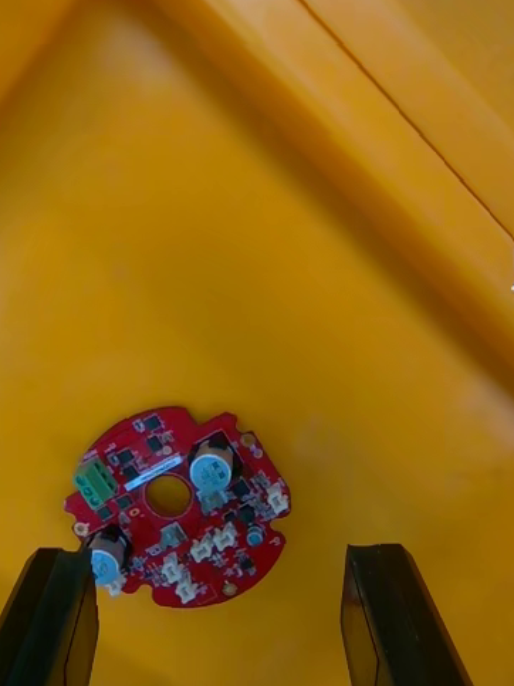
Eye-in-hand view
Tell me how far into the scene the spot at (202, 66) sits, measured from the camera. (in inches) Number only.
7.2
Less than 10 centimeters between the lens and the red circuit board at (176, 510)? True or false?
false
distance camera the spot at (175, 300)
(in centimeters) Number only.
21.3
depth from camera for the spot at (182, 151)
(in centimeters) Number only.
19.3
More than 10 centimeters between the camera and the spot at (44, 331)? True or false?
true
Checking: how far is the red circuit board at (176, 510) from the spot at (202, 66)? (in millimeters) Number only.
175
